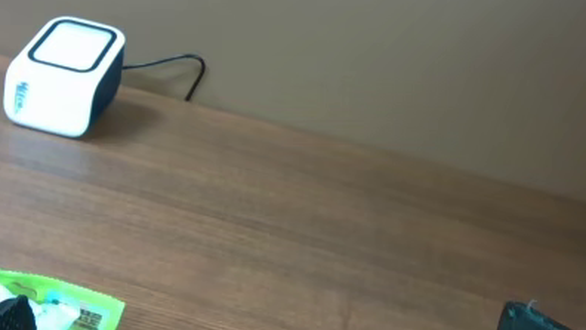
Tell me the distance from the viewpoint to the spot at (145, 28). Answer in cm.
The camera sees the spot at (145, 28) at a depth of 58.2cm.
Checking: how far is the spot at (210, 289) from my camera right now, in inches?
The spot at (210, 289) is at a depth of 13.5in.
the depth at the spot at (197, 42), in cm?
From the viewpoint of this photo, the spot at (197, 42) is 58.6cm away.
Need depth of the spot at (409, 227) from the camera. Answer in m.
Seen from the camera, the spot at (409, 227) lies at a depth of 0.485m.
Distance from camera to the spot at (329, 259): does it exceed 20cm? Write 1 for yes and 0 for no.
1
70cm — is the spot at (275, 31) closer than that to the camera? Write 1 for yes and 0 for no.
1
